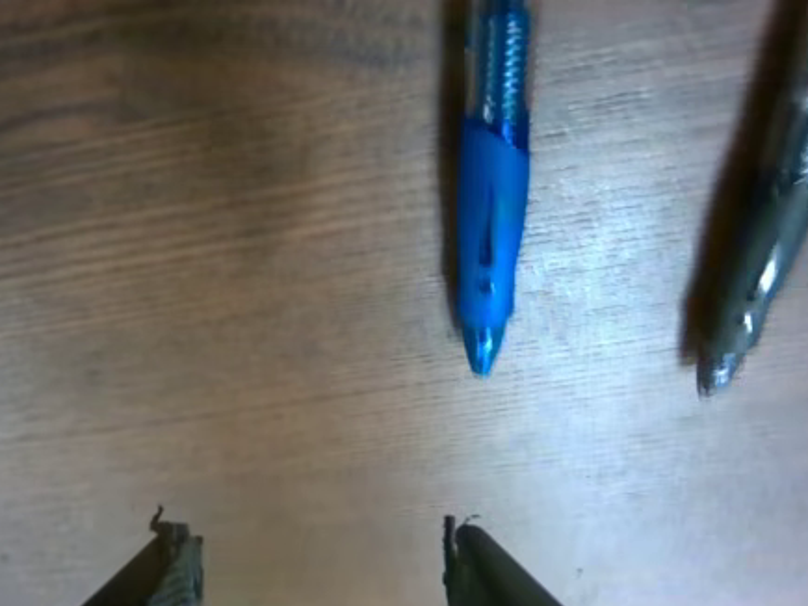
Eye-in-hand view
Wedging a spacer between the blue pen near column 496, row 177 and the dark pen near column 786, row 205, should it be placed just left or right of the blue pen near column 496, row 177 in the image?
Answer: Right
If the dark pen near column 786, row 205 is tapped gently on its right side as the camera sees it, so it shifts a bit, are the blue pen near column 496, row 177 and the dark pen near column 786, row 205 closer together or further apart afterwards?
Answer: Closer together
